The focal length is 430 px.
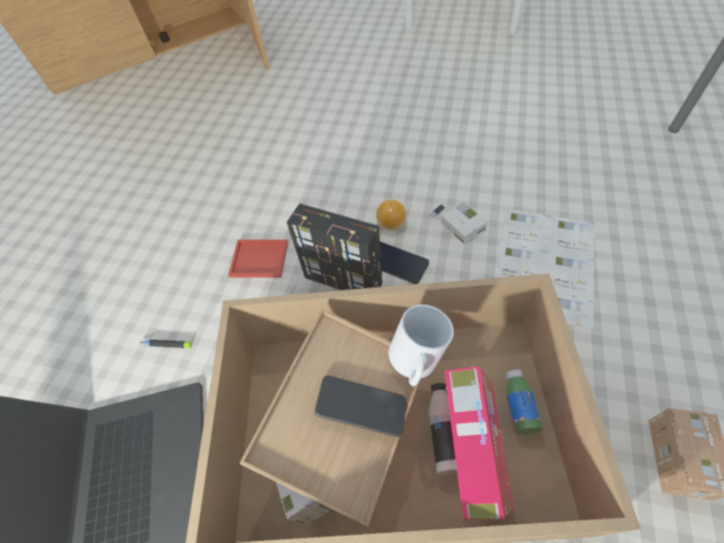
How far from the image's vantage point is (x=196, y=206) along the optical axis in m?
1.189

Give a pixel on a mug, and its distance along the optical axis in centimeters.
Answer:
[426,334], 76.5 centimeters

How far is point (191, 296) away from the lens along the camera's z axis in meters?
1.022

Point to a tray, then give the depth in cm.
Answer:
(323,444), 67.6 cm

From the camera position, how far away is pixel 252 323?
2.807ft

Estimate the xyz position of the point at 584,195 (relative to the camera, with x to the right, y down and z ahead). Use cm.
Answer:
(56.7, -19.3, 110.6)

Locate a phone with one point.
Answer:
[403, 263]

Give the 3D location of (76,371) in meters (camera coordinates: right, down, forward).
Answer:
(-0.615, 0.215, 0.934)

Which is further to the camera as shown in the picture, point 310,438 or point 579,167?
point 579,167

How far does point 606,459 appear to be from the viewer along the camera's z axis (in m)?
0.607

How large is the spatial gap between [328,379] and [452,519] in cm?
31.4

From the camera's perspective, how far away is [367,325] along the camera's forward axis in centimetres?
88.6

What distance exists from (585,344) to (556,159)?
0.552 meters

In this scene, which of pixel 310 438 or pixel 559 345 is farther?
pixel 559 345

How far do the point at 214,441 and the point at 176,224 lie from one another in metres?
0.672

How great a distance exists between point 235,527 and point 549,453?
0.560 metres

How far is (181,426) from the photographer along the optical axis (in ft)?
2.746

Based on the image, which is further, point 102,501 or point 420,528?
point 102,501

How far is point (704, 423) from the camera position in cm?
71.1

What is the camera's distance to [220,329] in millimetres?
771
